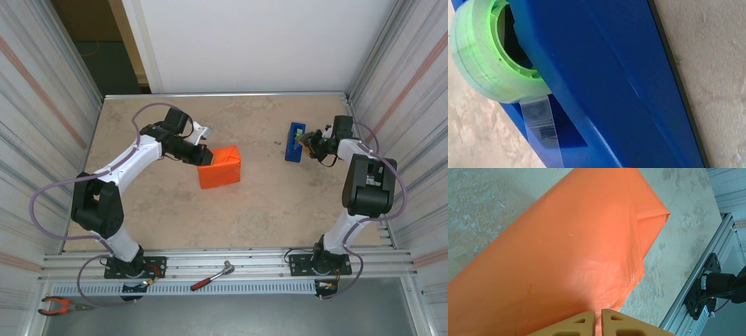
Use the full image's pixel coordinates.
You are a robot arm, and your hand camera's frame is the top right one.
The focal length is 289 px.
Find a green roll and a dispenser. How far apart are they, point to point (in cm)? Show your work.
Green roll: at (489, 50), depth: about 9.3 cm
Dispenser: at (580, 28), depth: about 10.0 cm
Offset across the image: about 3.1 cm
Depth offset = 10.0 - 9.3 = 0.7 cm
Straight-line distance = sqrt(offset across the image^2 + depth offset^2) = sqrt(3.1^2 + 0.7^2) = 3.2 cm
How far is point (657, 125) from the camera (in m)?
0.112
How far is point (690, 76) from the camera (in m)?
0.128
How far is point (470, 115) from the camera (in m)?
0.319
